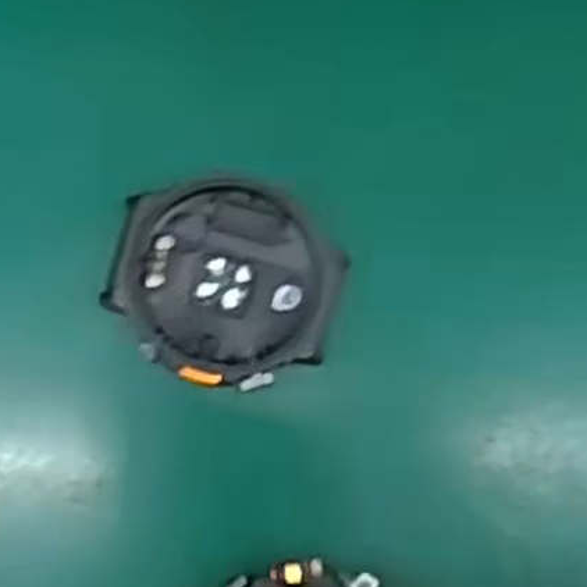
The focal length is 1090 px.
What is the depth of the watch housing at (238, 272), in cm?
26.1
